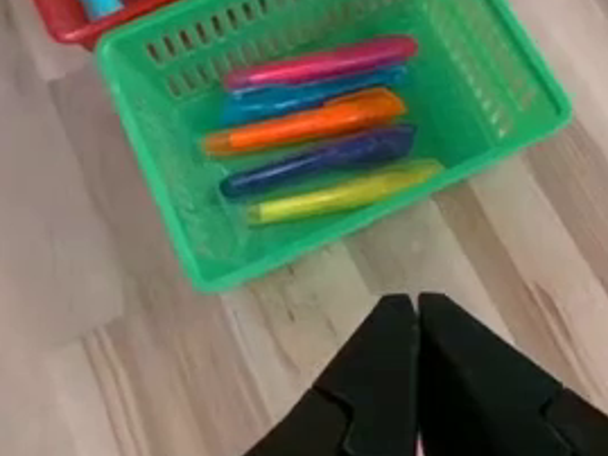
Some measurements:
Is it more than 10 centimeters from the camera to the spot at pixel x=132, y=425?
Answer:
yes
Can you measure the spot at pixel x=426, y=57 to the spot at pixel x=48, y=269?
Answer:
19 centimeters
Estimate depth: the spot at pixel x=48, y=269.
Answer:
33 centimeters
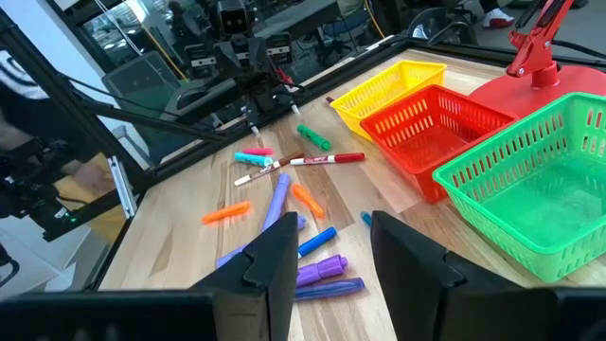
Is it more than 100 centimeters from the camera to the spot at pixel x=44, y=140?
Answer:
no
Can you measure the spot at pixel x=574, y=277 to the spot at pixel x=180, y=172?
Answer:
73 centimeters
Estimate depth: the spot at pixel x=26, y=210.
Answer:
70 centimeters
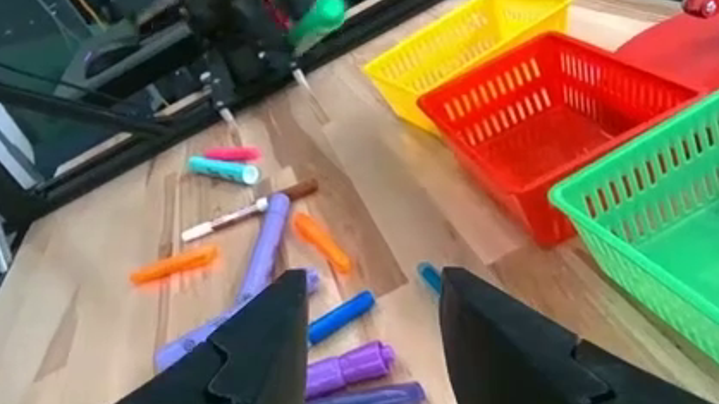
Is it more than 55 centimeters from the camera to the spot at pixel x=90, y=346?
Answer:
no
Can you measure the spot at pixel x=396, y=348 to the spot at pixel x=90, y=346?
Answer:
27 centimeters
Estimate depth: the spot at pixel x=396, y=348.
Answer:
31 centimeters
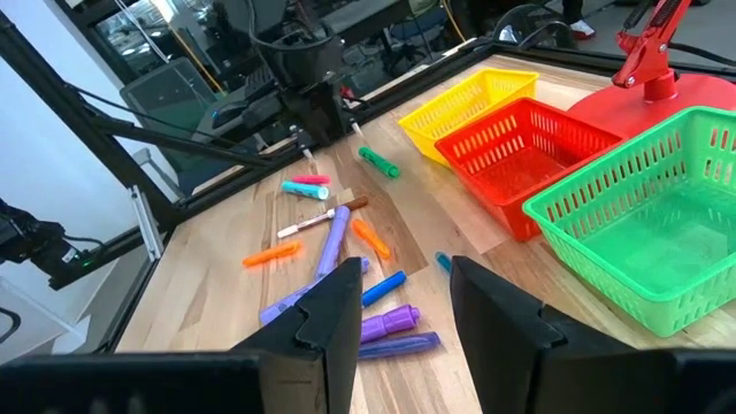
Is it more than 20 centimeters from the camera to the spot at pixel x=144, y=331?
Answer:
yes
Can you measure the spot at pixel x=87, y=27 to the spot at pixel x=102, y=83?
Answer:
59 centimeters
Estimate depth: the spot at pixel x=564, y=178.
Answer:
27 centimeters
